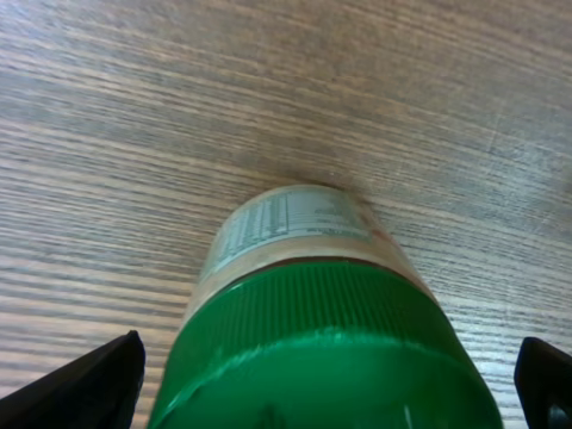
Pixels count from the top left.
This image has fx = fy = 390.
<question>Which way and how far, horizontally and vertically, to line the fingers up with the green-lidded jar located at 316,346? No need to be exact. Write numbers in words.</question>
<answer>zero inches to the left / one inch up</answer>
